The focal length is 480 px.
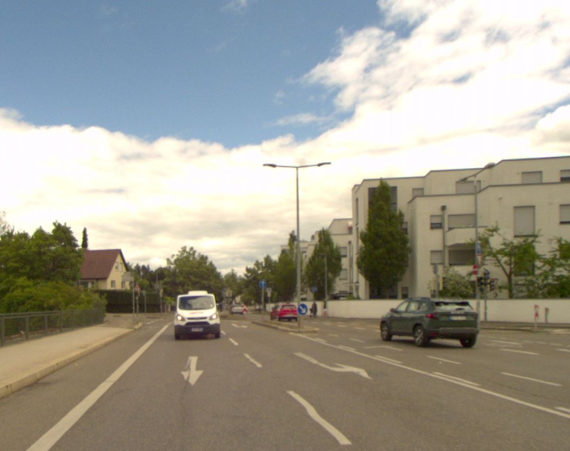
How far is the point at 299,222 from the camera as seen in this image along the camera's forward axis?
983 inches

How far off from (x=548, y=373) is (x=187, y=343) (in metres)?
12.0

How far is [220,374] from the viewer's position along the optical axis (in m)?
10.6

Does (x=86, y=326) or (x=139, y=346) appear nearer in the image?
(x=139, y=346)

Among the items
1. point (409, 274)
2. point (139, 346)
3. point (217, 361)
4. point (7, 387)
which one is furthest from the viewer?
point (409, 274)

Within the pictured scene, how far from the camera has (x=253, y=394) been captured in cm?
831

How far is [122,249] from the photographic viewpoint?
7031 cm

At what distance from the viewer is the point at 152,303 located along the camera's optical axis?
6354 centimetres

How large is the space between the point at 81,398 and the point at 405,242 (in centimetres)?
3677

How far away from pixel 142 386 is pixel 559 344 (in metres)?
16.6

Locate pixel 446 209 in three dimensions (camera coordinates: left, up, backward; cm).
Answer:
(-1234, 91, -4212)

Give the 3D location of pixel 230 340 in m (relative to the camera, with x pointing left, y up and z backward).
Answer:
(2.44, -4.84, -19.65)

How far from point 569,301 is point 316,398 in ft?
98.7

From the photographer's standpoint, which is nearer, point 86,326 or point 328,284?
point 86,326

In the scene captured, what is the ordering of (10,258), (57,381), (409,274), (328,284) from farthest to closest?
(328,284), (409,274), (10,258), (57,381)

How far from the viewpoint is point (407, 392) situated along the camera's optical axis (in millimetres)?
8605

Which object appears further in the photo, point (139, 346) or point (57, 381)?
point (139, 346)

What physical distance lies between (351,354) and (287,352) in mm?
2048

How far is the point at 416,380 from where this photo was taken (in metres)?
9.97

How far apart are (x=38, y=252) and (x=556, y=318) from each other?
40.5m

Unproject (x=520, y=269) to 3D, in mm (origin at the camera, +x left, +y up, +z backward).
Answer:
(-15635, -3322, -36357)

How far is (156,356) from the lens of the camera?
1433 centimetres

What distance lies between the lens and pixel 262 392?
8.48m
